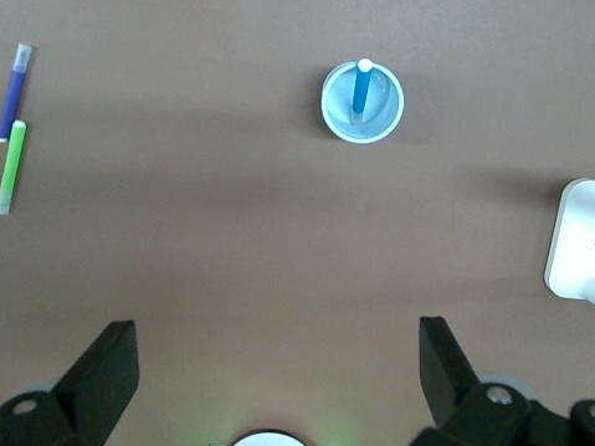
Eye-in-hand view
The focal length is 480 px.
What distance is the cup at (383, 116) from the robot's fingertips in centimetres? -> roughly 44.8 centimetres
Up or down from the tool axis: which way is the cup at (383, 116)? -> up
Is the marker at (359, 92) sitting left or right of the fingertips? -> right
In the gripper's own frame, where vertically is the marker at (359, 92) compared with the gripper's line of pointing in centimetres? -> up: 8.3 centimetres
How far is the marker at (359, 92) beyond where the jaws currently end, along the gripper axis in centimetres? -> roughly 42.0 centimetres
